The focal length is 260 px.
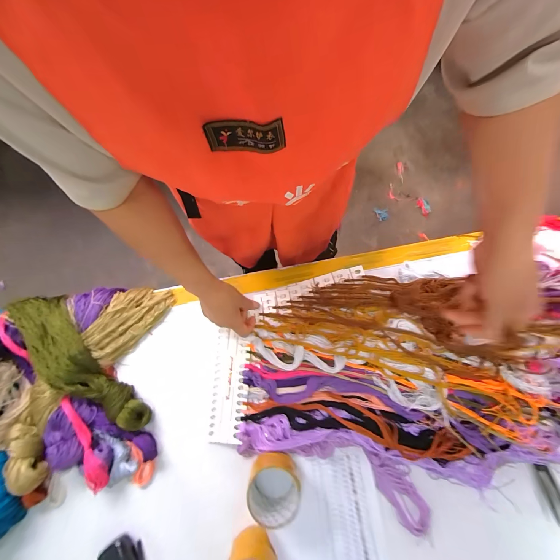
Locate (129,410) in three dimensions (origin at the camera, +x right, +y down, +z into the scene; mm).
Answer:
(-275, 239, 481)

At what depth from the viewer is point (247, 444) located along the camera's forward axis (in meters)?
0.48

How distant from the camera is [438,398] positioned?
0.45 metres

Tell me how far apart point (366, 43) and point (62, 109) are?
22.0 centimetres

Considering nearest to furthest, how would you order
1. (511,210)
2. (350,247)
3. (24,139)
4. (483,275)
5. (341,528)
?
(24,139), (511,210), (483,275), (341,528), (350,247)

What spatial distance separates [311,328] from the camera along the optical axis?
524 mm

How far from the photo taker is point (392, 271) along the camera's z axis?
57.9cm

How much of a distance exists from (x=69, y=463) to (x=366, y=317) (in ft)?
1.94

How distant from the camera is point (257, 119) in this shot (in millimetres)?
187

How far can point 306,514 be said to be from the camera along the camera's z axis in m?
0.47

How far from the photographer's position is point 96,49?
0.496ft

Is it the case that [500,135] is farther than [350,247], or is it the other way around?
[350,247]

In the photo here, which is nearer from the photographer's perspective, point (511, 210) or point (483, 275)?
point (511, 210)

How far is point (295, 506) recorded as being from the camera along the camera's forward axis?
41.5 cm

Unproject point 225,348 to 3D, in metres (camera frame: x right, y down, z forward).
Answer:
(-0.112, 0.141, 0.540)

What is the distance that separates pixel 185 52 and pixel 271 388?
0.48m

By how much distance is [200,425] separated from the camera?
1.652 ft

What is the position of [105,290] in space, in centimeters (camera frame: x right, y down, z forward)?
(-37.7, 2.3, 56.6)

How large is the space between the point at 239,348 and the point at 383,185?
124.0 cm

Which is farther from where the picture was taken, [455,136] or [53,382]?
[455,136]

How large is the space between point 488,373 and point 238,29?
0.59 m

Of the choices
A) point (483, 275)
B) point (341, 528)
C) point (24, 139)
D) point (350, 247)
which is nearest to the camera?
point (24, 139)

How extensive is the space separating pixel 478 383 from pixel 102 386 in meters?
0.68
